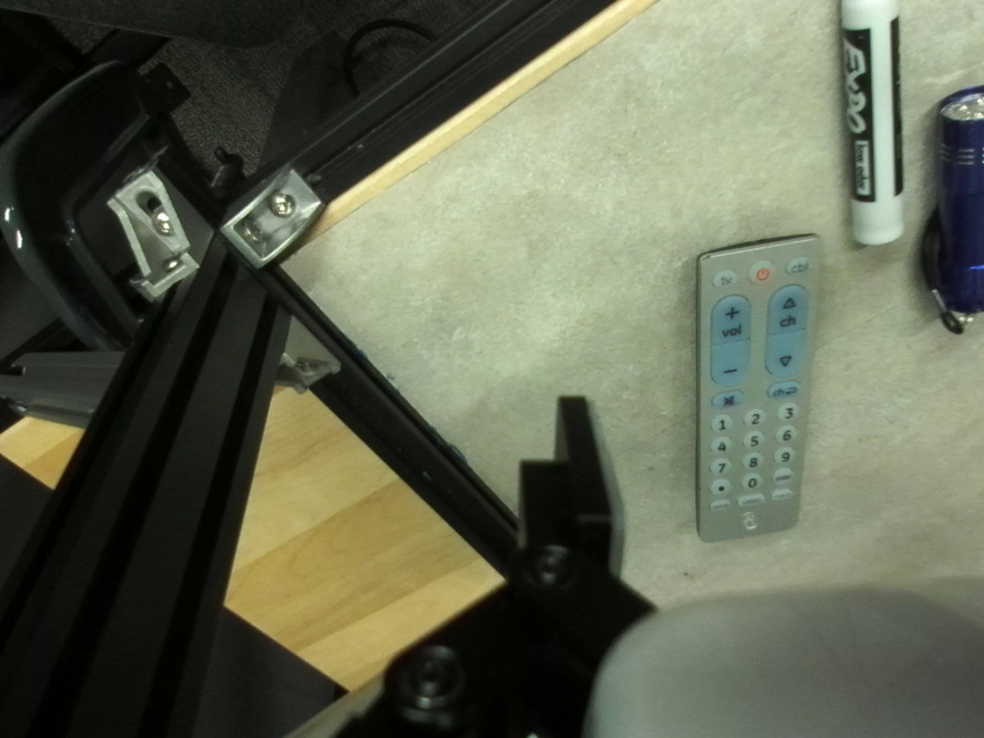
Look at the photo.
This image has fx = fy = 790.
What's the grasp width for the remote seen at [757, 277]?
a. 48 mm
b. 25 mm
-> a
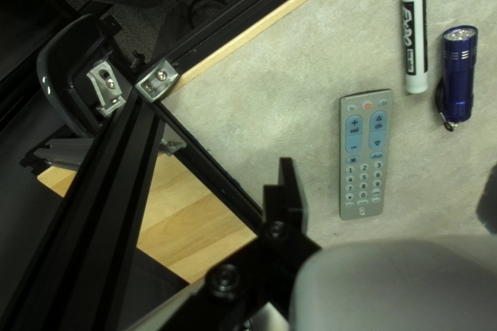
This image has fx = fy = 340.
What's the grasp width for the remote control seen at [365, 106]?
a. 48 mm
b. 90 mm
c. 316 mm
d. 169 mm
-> a
